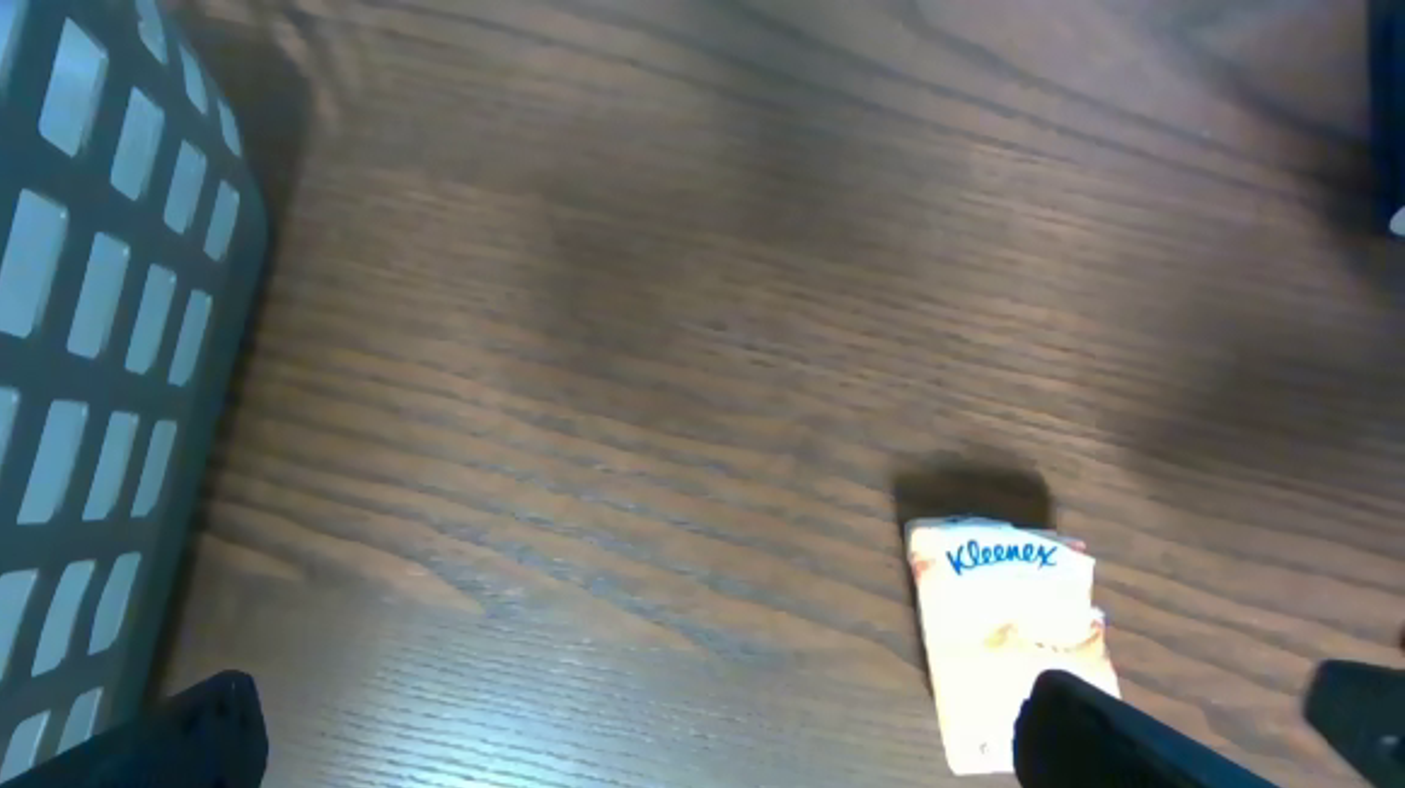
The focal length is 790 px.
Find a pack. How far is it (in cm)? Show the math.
Location: (999, 634)
Opposite edges: (923, 653), (1104, 617)
Span in the image = sqrt((1104 - 923)**2 + (653 - 617)**2) = 185 px
Real span ~ 5.3 cm
Distance from the camera = focal length * real span / span in the image = 790 * 5.3 / 185 = 22.6 cm
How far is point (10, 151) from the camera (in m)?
0.13
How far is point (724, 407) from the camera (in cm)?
26.4
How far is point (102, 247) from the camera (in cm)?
16.3
